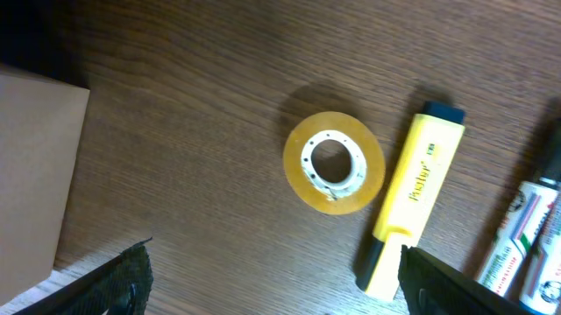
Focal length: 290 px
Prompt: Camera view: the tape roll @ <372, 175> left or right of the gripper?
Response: Right

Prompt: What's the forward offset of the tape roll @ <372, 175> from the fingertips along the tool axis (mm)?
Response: Approximately 65 millimeters

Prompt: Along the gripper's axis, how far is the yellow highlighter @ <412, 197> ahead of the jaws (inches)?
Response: Approximately 2.5 inches

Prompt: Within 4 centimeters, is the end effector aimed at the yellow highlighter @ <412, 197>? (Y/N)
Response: N

